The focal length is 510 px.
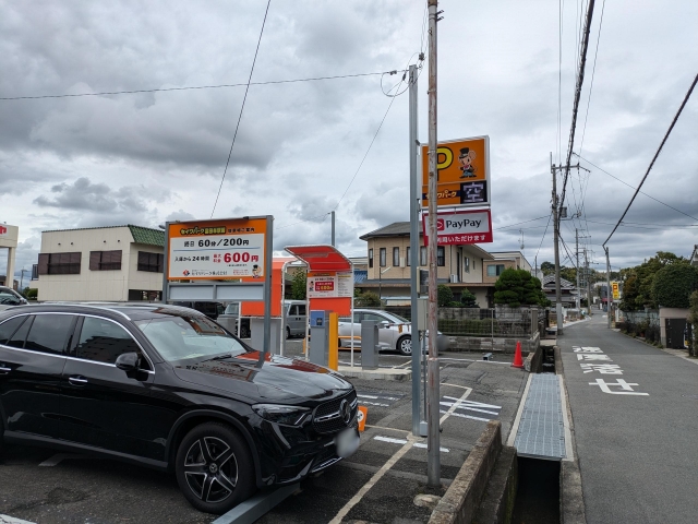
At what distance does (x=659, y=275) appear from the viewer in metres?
20.7

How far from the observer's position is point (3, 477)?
4492 mm

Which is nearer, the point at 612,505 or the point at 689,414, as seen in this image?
the point at 612,505

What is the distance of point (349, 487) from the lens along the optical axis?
15.1 feet

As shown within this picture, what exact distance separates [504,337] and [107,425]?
17745 millimetres

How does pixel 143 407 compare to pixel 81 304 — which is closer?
pixel 143 407

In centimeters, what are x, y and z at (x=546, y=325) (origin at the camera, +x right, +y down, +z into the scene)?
(1441, 464, 3694)

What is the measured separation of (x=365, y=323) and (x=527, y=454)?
16.7 ft

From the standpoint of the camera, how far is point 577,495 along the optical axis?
5133mm

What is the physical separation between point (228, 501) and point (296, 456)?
603 mm

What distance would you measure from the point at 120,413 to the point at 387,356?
12586 millimetres

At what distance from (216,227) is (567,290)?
73.2 m

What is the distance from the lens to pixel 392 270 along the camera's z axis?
1352 inches

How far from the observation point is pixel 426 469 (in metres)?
5.16

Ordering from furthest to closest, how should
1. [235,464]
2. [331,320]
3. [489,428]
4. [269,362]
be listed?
[331,320]
[489,428]
[269,362]
[235,464]

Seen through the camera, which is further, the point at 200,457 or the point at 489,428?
the point at 489,428

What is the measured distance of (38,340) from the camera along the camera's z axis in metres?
4.82

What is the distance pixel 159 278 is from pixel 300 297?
14835 millimetres

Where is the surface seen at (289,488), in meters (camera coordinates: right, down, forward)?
(-0.51, 1.93, 4.33)

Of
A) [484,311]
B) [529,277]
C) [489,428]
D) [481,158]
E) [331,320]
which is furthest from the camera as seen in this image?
[529,277]

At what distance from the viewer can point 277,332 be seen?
440 inches

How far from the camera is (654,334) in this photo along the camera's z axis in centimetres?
2266

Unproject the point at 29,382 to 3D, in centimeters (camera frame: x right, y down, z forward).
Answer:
(-287, 108, 456)
